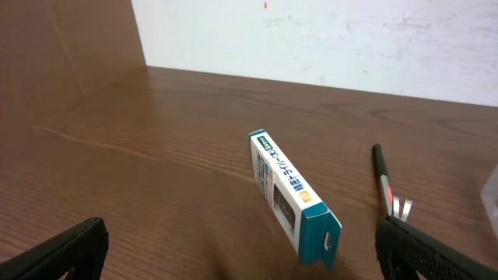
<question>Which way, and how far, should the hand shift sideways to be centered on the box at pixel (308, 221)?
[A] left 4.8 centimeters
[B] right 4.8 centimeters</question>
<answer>B</answer>
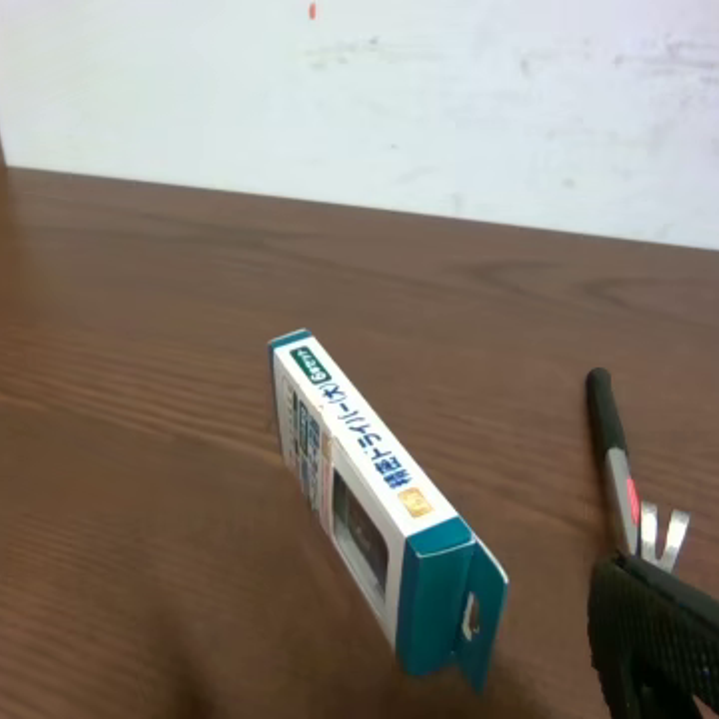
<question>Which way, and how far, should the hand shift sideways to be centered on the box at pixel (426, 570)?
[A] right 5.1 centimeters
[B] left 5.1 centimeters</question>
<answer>A</answer>
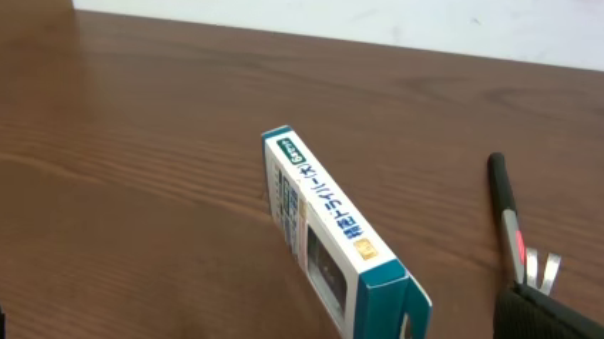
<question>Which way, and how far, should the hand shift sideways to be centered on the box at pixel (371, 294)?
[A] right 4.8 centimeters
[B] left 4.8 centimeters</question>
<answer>A</answer>
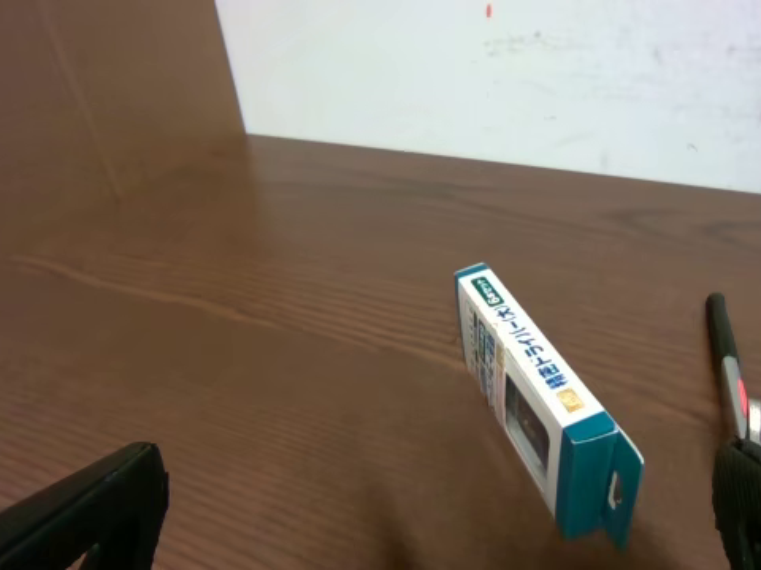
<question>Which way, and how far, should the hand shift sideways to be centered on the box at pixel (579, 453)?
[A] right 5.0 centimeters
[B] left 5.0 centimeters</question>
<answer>A</answer>
